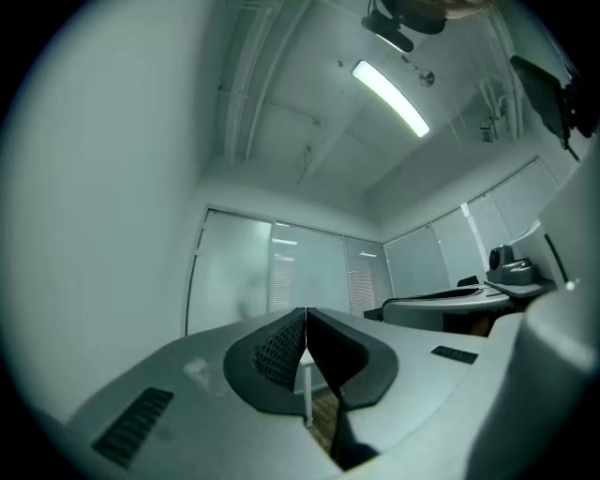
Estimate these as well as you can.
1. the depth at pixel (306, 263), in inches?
80.2in.
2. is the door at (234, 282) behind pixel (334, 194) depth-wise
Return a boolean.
False
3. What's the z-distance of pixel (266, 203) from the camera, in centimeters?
208.8cm.
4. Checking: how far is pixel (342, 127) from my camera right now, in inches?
67.2in.
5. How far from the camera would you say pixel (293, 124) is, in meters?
1.839m.
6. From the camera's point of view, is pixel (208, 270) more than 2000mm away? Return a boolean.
False
